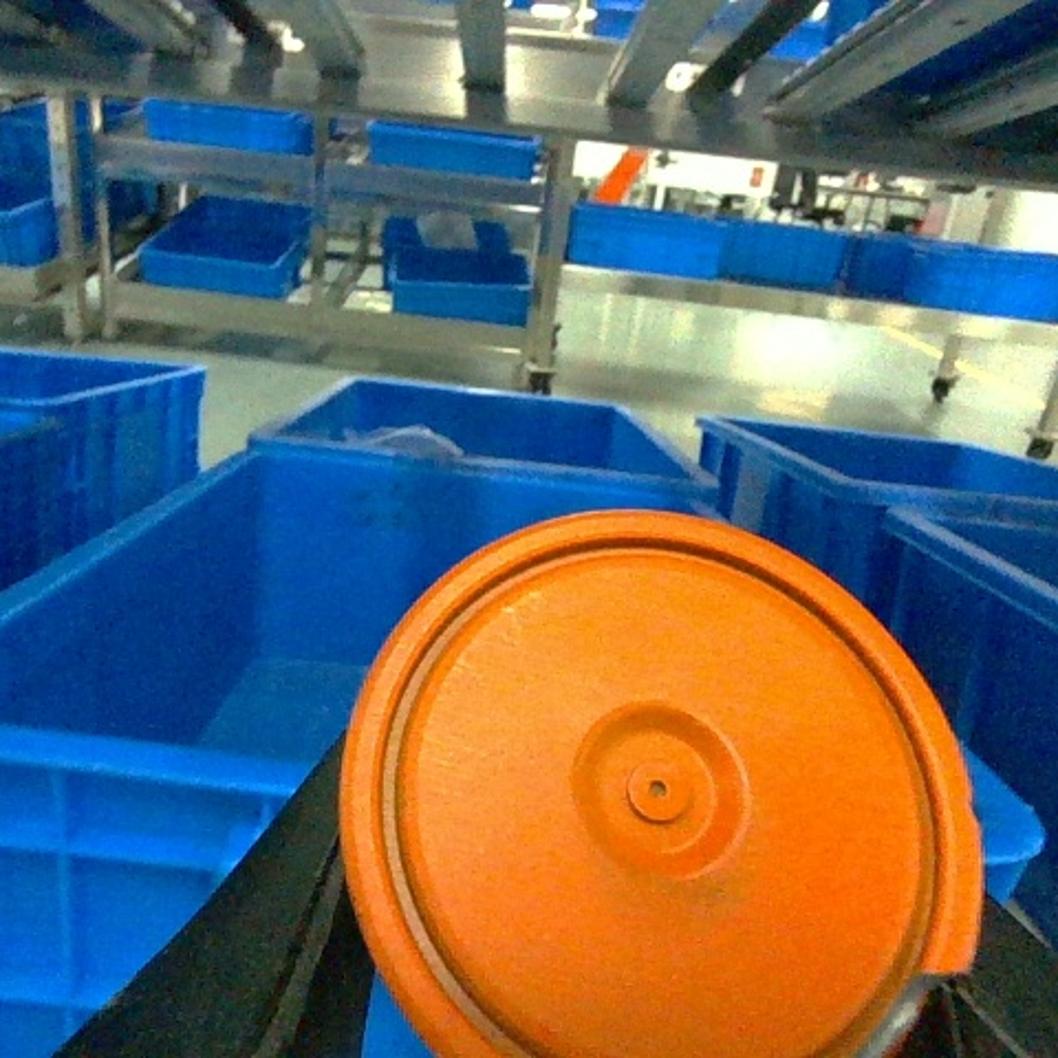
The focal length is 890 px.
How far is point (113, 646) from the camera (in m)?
0.381
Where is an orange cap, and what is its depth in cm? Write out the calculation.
Position in the image: (657, 816)
Edge pixels: (344, 784), (966, 784)
Span in the image = 966 - 344 = 622 px
Real span: about 4.6 cm
Depth = focal length * real span / span in the image = 890 * 4.6 / 622 = 6.6 cm
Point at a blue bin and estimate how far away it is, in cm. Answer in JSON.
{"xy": [73, 759], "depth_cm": 21.2}
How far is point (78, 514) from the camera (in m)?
0.740
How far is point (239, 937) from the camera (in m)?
0.063
